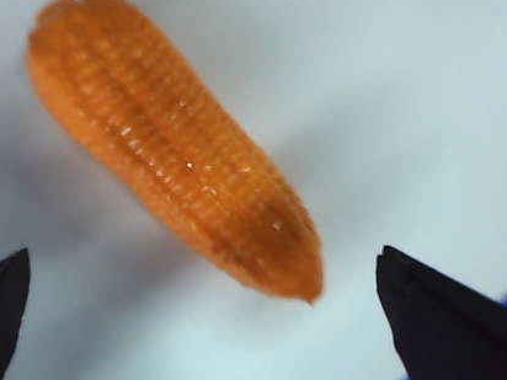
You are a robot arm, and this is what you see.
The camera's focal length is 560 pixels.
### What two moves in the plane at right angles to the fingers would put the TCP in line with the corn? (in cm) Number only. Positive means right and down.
-1.1, -1.0

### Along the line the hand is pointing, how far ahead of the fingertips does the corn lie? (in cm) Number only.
5.9

